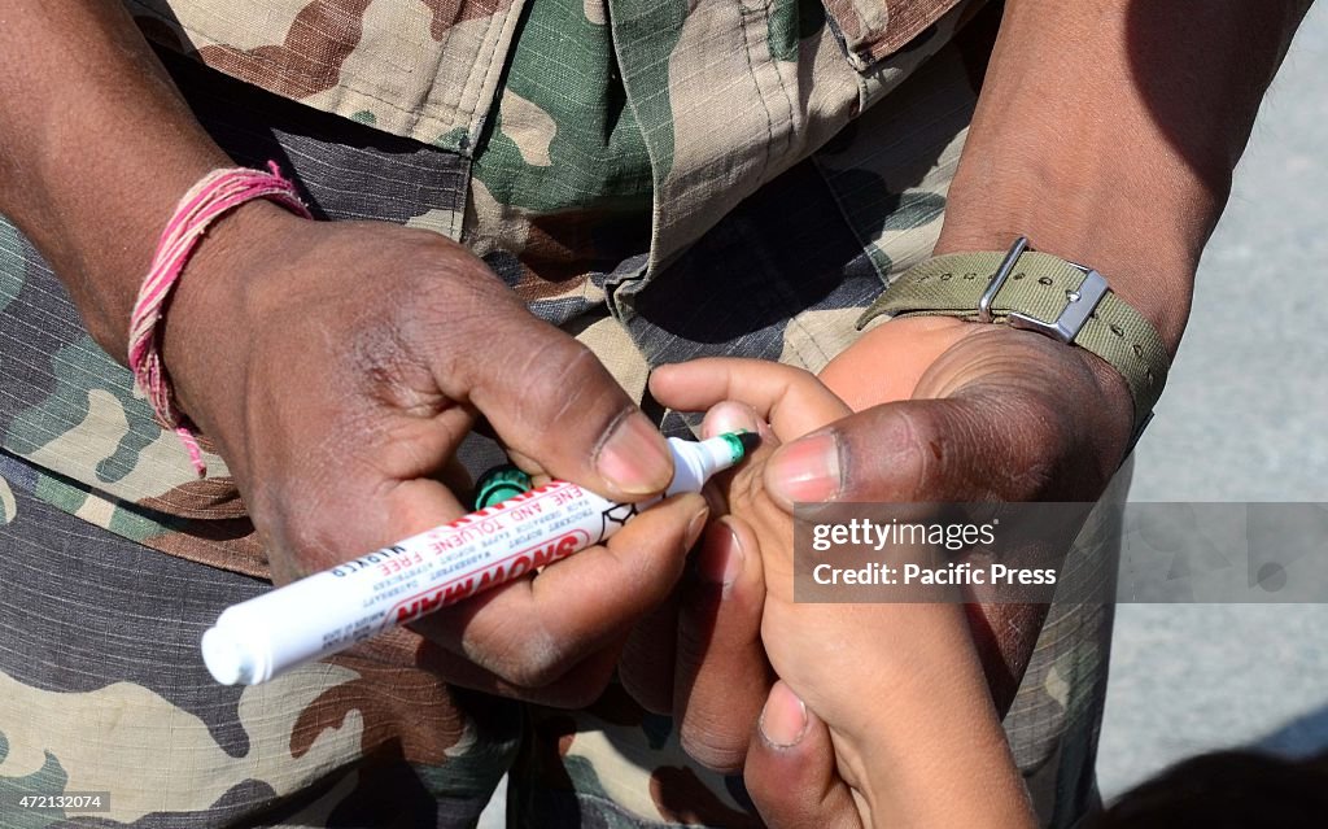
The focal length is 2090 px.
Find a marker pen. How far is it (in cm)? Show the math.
Position in the image: (433, 570)
Endpoints: (206, 662), (756, 443)
Size in the image = sqrt((756 - 206)^2 + (662 - 443)^2) = 592 px
True size: about 12.2 cm
Depth = focal length * true size / size in the image = 2090 * 12.2 / 592 = 43.1 cm
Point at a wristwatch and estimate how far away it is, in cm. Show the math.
Position in the image: (1039, 312)
Endpoints: (911, 269), (1169, 360)
Size in the image = sqrt((1169 - 911)^2 + (360 - 269)^2) = 274 px
True size: about 7.0 cm
Depth = focal length * true size / size in the image = 2090 * 7.0 / 274 = 53.4 cm
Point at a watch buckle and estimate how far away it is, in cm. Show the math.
Position in the image: (1071, 306)
Endpoints: (986, 289), (1096, 309)
Size in the image = sqrt((1096 - 986)^2 + (309 - 289)^2) = 112 px
True size: about 2.9 cm
Depth = focal length * true size / size in the image = 2090 * 2.9 / 112 = 54.1 cm
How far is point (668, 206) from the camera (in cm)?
53.4
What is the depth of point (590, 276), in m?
0.563
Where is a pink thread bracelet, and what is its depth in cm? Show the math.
Position in the image: (171, 267)
Endpoints: (148, 400), (232, 169)
Size in the image = sqrt((232 - 148)^2 + (400 - 169)^2) = 246 px
True size: about 5.5 cm
Depth = focal length * true size / size in the image = 2090 * 5.5 / 246 = 46.7 cm
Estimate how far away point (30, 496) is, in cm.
54.4
